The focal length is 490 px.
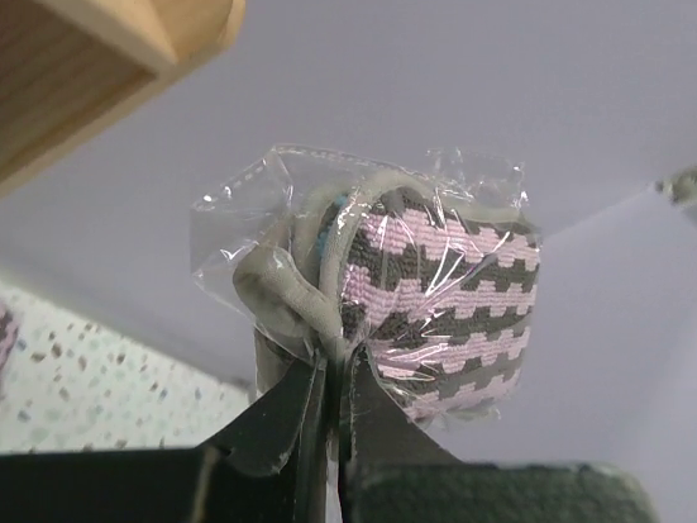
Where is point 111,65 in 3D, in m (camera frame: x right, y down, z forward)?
(-0.143, -0.118, 0.303)

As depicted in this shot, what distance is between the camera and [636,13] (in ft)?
1.979

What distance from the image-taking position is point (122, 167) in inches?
22.81

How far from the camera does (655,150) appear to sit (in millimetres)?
835

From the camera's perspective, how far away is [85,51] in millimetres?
307

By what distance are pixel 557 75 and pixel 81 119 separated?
1.900ft

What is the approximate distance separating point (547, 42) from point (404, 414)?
0.640 m

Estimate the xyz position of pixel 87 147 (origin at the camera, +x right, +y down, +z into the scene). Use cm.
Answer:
(-28.5, -12.5, 54.8)

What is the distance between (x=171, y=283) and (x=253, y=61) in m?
0.377

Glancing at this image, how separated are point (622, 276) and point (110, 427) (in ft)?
2.837

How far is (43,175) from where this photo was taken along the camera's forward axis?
561 mm

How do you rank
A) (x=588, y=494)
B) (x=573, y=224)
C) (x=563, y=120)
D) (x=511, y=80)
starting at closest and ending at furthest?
1. (x=588, y=494)
2. (x=511, y=80)
3. (x=563, y=120)
4. (x=573, y=224)

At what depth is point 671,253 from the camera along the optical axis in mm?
850

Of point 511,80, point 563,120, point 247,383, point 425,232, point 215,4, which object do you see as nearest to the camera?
point 425,232

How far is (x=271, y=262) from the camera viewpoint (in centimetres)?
12.7

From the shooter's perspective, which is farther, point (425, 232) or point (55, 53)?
point (55, 53)

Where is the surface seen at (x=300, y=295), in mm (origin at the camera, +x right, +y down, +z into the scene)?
(-12, 9, 125)

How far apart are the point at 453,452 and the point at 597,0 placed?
2.339ft

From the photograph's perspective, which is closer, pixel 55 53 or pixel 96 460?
pixel 96 460

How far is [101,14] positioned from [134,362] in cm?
64.8

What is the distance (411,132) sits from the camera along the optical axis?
65.8 centimetres

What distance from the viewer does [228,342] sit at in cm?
93.5

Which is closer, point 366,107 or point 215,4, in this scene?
point 215,4
